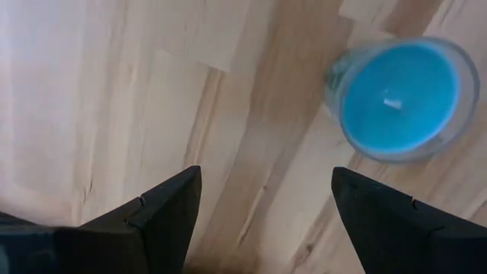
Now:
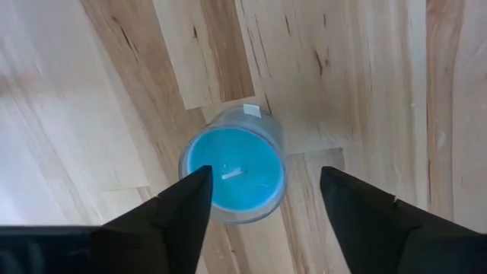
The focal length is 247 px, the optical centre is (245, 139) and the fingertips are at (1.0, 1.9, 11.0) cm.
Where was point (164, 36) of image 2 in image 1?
out of view
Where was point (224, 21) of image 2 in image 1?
out of view
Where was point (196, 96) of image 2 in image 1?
[360, 8]
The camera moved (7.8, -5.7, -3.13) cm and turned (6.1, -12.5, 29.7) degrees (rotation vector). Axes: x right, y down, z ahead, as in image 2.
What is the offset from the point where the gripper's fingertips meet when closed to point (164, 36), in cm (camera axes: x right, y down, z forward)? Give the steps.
Match in image 1: out of view, so can't triangulate
Depth ≈ 14.5 cm
Right of the camera = (x - centre x) * depth / focal length = (164 - 245) * 14.5 / 247 = -4.8 cm
Down from the camera = (y - centre y) * depth / focal length = (36 - 139) * 14.5 / 247 = -6.0 cm
From the fingertips = (right, down, depth) - fingertips = (-4.8, -6.0, 14.5) - (1.0, 1.9, 11.0) = (-5.8, -7.9, 3.5) cm
Is that point where the fingertips would close? no
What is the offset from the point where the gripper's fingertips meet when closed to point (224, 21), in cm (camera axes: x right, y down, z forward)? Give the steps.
Match in image 1: out of view, so can't triangulate
Depth ≈ 13.7 cm
Right of the camera = (x - centre x) * depth / focal length = (224 - 245) * 13.7 / 247 = -1.2 cm
Down from the camera = (y - centre y) * depth / focal length = (21 - 139) * 13.7 / 247 = -6.5 cm
From the fingertips = (right, down, depth) - fingertips = (-1.2, -6.5, 13.7) - (1.0, 1.9, 11.0) = (-2.2, -8.4, 2.7) cm
Is that point where the fingertips would close? no
